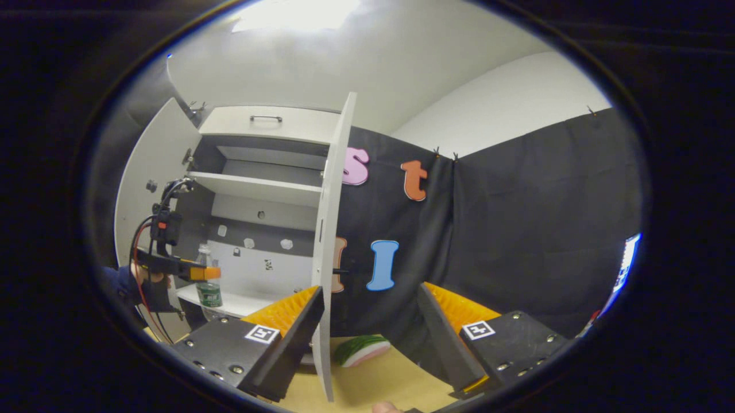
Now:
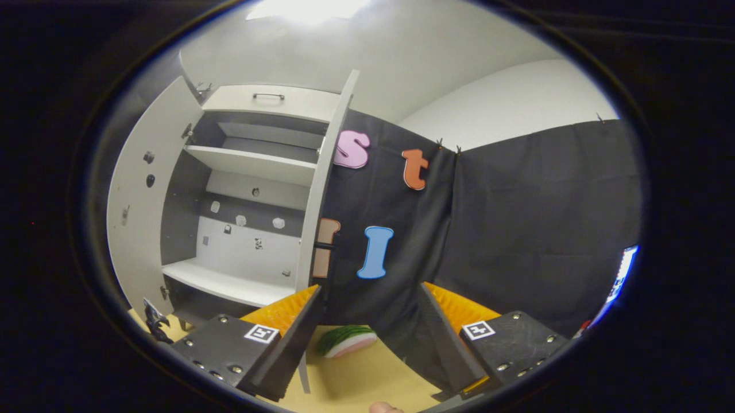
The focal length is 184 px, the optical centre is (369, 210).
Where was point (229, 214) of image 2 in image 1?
[237, 238]
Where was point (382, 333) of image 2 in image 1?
[395, 341]
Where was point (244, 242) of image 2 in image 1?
[254, 263]
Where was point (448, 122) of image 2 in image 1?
[443, 129]
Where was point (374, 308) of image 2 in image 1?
[386, 318]
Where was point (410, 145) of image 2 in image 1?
[408, 157]
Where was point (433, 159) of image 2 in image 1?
[432, 169]
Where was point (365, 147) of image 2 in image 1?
[364, 162]
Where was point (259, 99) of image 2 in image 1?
[256, 122]
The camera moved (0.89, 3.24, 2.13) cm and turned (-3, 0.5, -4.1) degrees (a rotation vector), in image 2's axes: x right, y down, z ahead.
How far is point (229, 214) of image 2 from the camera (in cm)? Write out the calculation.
Same point in image 1: (237, 238)
Lens distortion: too large to triangulate
Estimated depth ≈ 57.9 cm
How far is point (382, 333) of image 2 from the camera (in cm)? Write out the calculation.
Same point in image 1: (395, 341)
Lens distortion: too large to triangulate
Estimated depth ≈ 80.9 cm
